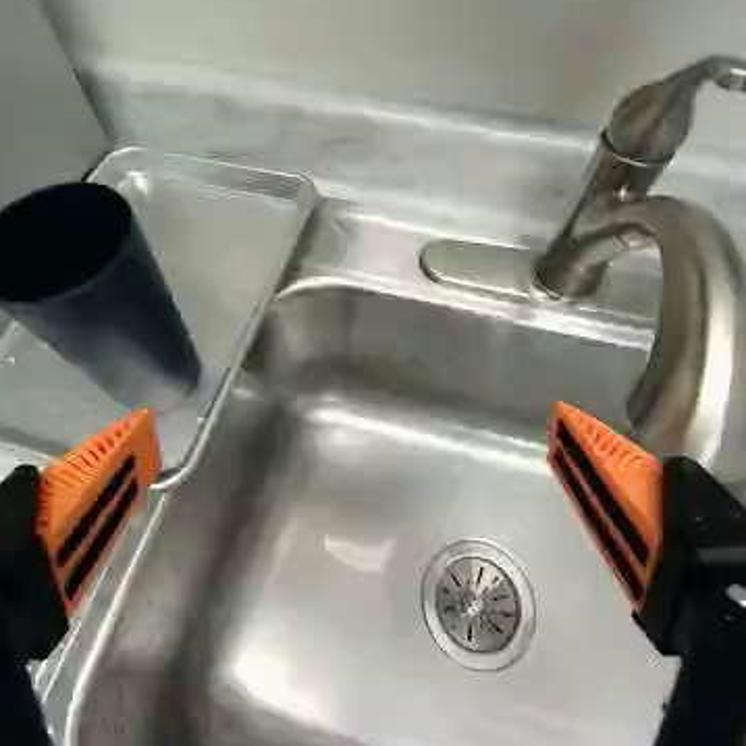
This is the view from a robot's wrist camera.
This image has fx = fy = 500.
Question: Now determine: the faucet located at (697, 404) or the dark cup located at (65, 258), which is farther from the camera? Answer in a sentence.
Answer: Comparing the dark cup located at (65, 258) and the faucet located at (697, 404), the more distant object is the dark cup.

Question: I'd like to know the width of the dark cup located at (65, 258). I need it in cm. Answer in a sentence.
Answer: The real width of the dark cup located at (65, 258) is roughly 8.5 cm.

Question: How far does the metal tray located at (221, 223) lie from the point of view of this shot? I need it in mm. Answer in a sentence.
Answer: Seen from the camera, the metal tray located at (221, 223) lies at a depth of 509 mm.

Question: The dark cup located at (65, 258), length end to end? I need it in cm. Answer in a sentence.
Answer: The actual length of the dark cup located at (65, 258) is close to 16.3 cm.

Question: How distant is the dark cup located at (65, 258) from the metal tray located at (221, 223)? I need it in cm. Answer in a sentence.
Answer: Taking depth into account, the metal tray located at (221, 223) and the dark cup located at (65, 258) are 20.1 cm apart.

